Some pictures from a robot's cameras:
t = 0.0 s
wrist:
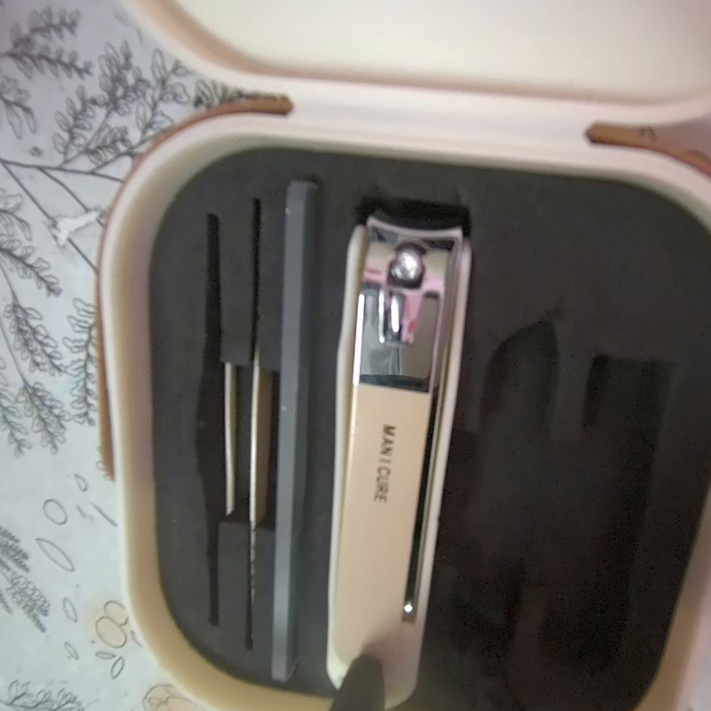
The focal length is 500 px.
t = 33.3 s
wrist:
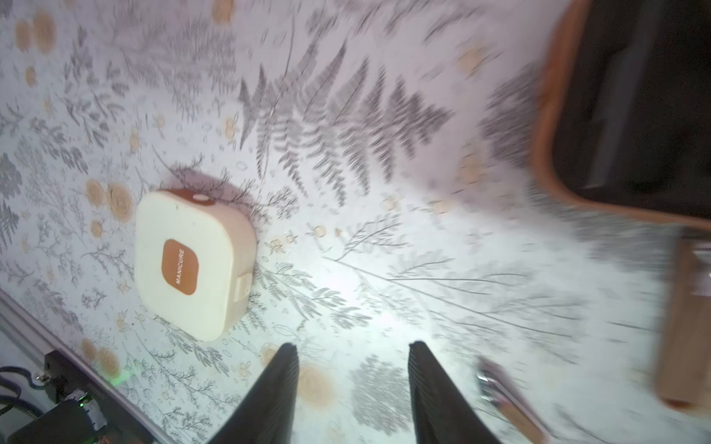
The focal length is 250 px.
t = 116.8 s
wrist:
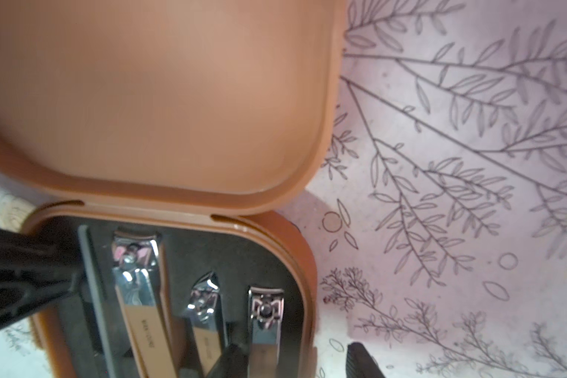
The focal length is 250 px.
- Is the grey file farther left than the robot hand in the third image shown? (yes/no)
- yes
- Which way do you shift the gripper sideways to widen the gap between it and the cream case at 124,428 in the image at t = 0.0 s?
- right
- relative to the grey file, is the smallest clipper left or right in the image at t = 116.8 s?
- right
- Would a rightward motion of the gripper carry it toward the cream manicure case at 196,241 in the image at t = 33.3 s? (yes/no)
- no
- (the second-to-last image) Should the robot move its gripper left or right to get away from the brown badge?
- right
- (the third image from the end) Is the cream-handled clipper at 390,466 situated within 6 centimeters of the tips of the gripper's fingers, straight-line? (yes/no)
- yes
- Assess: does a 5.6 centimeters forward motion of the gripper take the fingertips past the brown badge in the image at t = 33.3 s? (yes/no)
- no
